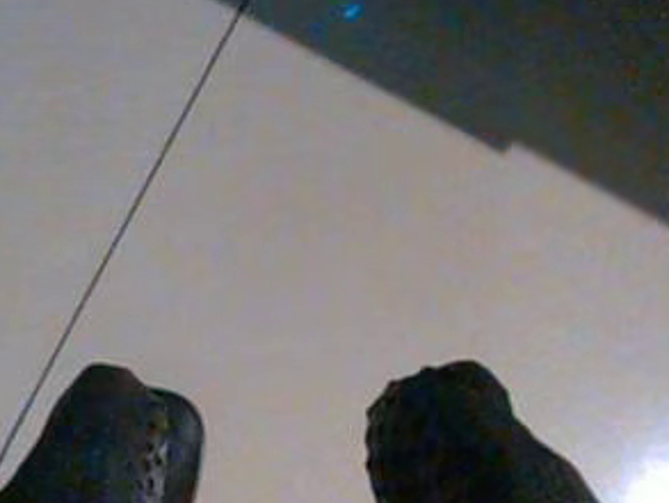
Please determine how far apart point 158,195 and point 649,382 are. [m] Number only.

0.362

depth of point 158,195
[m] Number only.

0.622

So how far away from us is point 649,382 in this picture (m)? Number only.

0.659

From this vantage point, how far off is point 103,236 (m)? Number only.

0.612

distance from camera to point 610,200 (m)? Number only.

0.668

